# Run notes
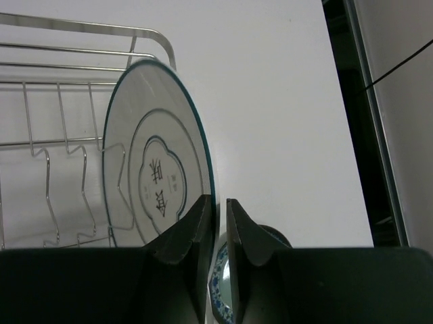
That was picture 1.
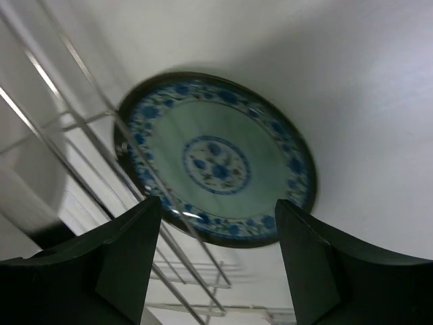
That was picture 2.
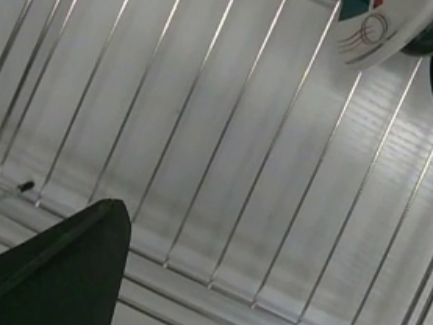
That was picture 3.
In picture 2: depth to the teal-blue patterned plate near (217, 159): 7.5 in.
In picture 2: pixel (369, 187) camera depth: 6.5 in.
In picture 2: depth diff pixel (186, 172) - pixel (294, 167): 1.7 in.
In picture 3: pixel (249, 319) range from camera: 16.0 in.
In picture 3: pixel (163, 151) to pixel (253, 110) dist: 2.5 in.
